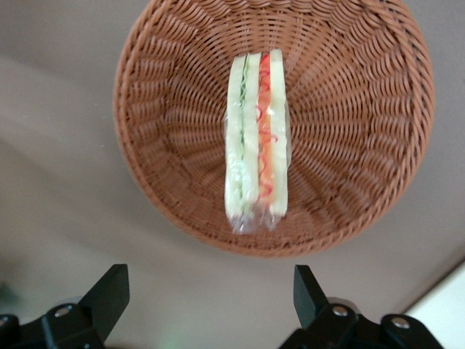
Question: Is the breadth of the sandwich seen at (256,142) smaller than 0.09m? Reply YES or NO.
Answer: YES

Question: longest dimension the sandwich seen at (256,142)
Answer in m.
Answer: 0.155m

